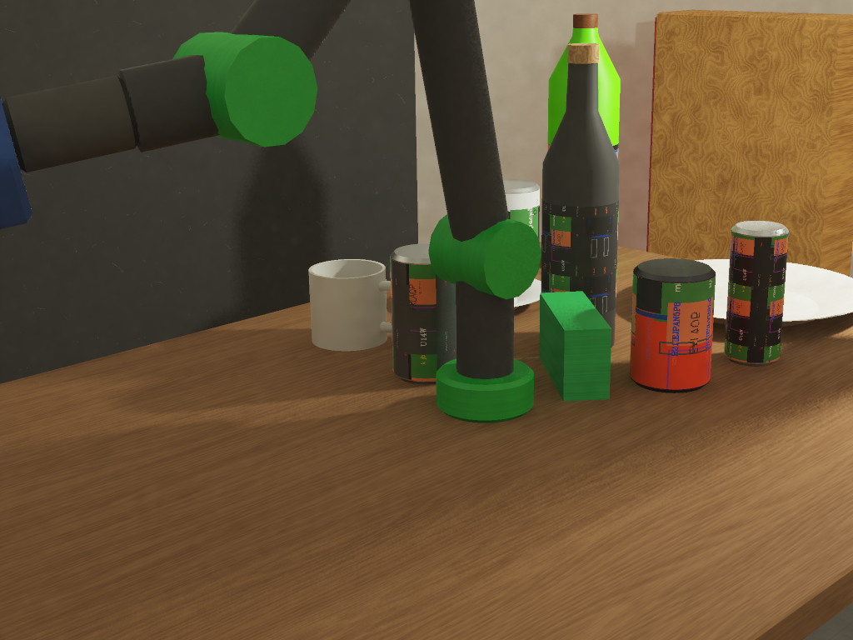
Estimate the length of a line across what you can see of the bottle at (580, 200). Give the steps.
True size ≈ 23.8 cm
Edges: (579, 291), (583, 44)
Size in the image = √((583 - 579)² + (291 - 44)²) = 247 px
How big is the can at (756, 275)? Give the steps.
True size ≈ 13.9 cm
Edges: (752, 366), (760, 221)
Size in the image = √((760 - 752)² + (366 - 221)²) = 145 px
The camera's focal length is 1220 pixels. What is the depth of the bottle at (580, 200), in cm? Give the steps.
Depth = focal length × true size / size in the image = 1220 × 23.8 / 247 = 117.6 cm
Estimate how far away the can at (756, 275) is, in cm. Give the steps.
Depth = focal length × true size / size in the image = 1220 × 13.9 / 145 = 117.0 cm
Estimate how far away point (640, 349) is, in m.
1.117
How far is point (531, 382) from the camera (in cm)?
106.6
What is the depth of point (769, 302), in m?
1.159
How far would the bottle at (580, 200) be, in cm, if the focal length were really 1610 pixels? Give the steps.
Depth = focal length × true size / size in the image = 1610 × 23.8 / 247 = 155.1 cm
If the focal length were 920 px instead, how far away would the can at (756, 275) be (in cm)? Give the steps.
Depth = focal length × true size / size in the image = 920 × 13.9 / 145 = 88.2 cm
